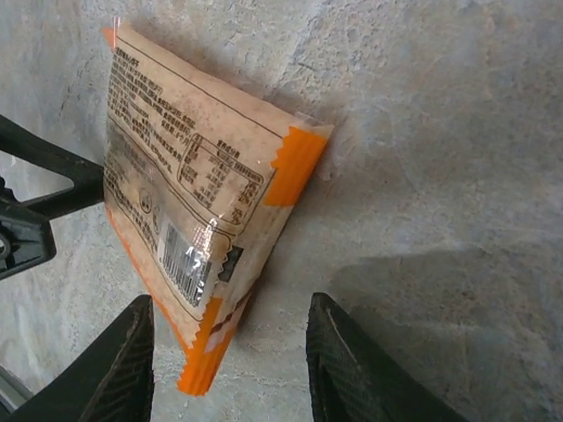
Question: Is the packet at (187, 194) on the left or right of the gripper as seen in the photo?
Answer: left

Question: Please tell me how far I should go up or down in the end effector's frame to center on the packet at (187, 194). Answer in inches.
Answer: 0.7 inches up

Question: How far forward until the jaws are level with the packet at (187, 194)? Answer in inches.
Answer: 1.0 inches

